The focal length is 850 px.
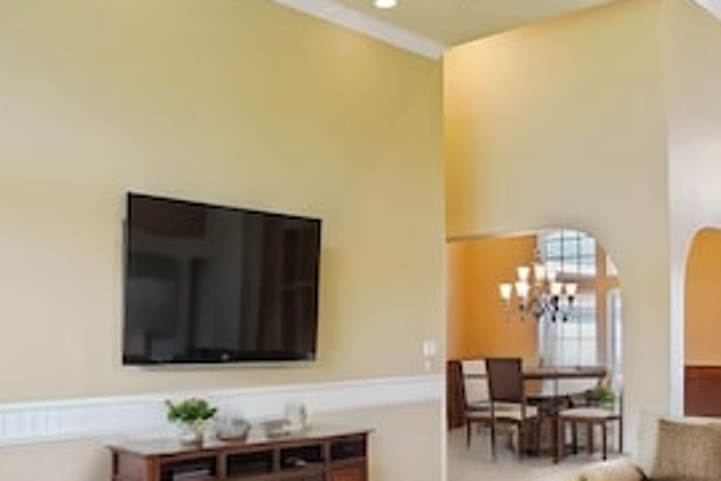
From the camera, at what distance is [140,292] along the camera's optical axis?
16.6 ft

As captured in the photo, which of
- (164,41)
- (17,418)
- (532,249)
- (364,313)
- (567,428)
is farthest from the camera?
(532,249)

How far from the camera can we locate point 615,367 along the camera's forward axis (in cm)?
1255

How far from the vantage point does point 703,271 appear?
10.4 meters

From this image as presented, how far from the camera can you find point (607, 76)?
8.07 metres

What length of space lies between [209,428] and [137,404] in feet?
1.54

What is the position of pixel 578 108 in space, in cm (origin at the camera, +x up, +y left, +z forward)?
(118, -196, 822)

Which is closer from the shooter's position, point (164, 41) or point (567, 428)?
point (164, 41)

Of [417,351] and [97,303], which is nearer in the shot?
[97,303]

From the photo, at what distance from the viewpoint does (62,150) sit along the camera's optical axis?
482 centimetres

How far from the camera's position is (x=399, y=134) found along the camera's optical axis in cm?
709

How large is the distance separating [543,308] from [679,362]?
152 inches

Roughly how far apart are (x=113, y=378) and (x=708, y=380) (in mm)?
7246

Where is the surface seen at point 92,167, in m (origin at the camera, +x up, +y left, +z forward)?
(0.43, 1.59, 4.96)

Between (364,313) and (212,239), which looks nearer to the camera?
(212,239)

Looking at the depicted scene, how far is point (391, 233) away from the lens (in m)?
6.93

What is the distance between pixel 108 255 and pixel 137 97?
1.00 m

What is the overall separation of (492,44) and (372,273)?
3283 mm

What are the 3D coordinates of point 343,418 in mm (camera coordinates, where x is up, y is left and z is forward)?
(-1354, 143, 6403)

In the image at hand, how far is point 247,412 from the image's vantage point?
5704 millimetres

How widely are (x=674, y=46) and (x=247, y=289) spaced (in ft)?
14.7

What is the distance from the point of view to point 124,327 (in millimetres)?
4996

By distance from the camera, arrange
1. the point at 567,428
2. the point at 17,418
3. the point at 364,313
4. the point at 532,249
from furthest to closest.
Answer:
the point at 532,249 > the point at 567,428 > the point at 364,313 > the point at 17,418
